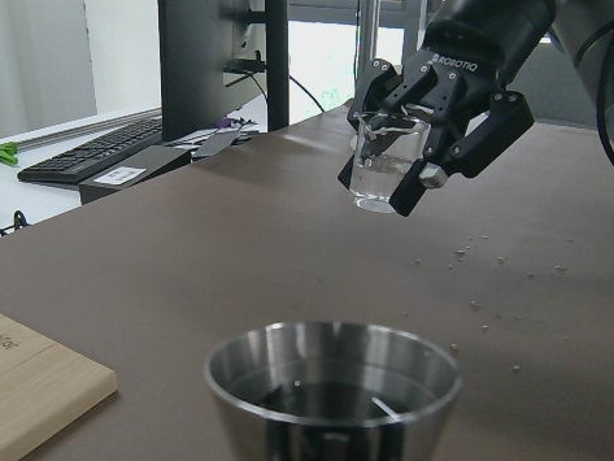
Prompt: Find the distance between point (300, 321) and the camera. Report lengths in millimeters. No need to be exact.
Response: 524

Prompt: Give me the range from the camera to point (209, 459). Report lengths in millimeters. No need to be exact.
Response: 372

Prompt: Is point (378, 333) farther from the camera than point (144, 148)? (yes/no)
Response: no

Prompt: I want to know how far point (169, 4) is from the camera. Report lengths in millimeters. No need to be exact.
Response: 838

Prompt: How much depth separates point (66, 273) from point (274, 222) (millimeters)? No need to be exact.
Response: 133

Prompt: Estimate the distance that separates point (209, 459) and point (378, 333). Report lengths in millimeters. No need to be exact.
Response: 192

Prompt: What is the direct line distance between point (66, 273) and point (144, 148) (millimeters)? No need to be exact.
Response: 701

